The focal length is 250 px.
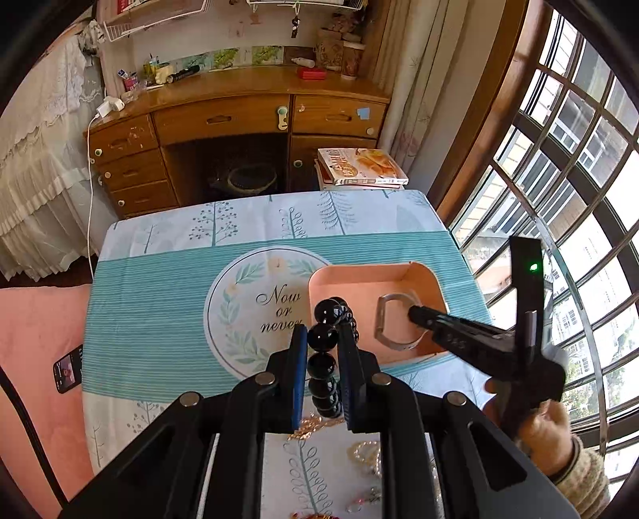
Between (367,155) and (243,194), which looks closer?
(367,155)

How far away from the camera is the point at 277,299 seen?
32.7cm

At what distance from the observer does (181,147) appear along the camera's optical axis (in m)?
0.83

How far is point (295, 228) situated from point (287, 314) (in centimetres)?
14.9

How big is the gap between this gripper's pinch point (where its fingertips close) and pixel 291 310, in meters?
0.20

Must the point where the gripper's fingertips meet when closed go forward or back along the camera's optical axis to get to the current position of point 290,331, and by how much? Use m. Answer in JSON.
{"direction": "forward", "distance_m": 0.175}

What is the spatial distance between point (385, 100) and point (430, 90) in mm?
168

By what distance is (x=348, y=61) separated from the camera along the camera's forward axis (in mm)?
702

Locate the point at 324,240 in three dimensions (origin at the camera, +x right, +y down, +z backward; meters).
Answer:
(0.011, -0.048, -0.389)

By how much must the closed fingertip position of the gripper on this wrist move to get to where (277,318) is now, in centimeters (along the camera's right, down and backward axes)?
(-5.2, 2.7, -18.2)

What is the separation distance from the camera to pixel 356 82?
75.0 centimetres

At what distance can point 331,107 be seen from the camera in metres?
0.70

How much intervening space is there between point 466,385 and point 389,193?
1.267ft

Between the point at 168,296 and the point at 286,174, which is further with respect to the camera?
the point at 286,174

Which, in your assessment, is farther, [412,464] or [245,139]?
[245,139]

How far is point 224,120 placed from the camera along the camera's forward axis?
68.4 cm

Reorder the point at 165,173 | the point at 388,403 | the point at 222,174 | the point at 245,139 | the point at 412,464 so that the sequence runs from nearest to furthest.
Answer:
1. the point at 412,464
2. the point at 388,403
3. the point at 165,173
4. the point at 245,139
5. the point at 222,174

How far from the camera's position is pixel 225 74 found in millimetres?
753

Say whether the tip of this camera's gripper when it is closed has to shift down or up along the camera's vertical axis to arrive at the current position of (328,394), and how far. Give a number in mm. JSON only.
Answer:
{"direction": "down", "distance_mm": 26}

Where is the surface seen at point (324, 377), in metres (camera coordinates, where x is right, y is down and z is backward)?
(0.003, 0.051, -0.109)

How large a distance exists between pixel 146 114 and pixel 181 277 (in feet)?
2.35

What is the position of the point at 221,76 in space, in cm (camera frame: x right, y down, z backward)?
(-41.0, -83.2, -74.3)

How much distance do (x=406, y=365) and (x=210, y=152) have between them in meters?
1.25

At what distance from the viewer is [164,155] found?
0.73 meters

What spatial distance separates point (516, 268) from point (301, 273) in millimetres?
275

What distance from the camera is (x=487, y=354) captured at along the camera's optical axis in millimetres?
128

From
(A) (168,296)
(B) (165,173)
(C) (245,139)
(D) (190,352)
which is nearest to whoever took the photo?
(D) (190,352)
